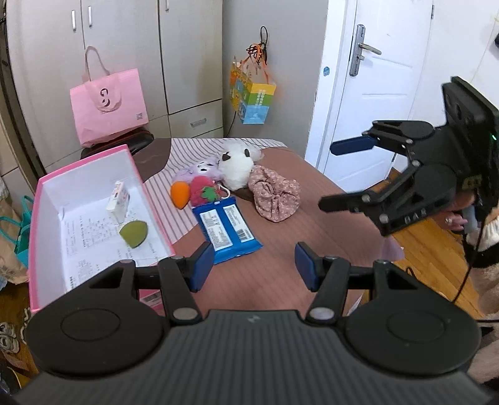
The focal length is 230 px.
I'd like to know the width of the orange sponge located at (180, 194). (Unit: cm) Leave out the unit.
4.0
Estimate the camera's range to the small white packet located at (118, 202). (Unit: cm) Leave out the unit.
38.3
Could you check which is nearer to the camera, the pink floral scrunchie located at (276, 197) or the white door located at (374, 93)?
pink floral scrunchie
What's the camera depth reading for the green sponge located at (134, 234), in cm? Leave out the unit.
35.3
